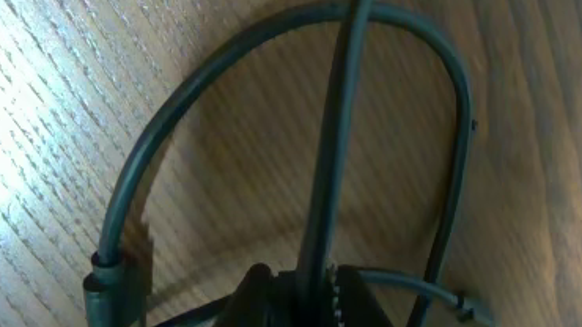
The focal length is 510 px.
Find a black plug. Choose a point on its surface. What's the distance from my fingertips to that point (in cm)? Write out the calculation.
Where the fingertips would meet: at (299, 295), depth ~ 9.5 cm
Black plug: at (114, 283), depth ~ 13.5 cm
Forward = object depth - fingertip depth = 13.5 - 9.5 = 4.0 cm
Right of the fingertips ~ -4.9 cm
Down from the fingertips ~ 1.1 cm
Total distance = sqrt(forward**2 + right**2 + down**2) = sqrt(4.0**2 + (-4.9)**2 + 1.1**2) = 6.4 cm
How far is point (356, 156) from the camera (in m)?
0.153
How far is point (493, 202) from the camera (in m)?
0.172
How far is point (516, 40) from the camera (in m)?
0.159
